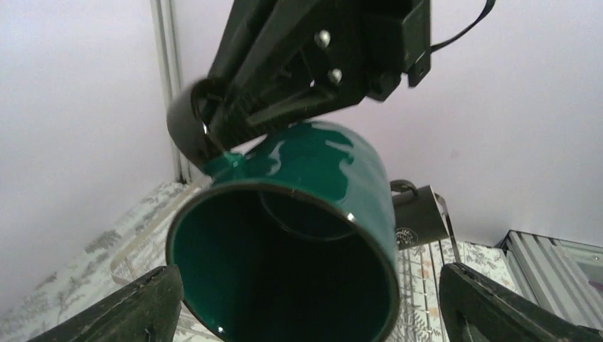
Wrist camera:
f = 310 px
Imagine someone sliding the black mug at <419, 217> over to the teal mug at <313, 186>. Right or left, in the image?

left

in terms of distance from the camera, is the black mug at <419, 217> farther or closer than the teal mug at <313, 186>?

farther

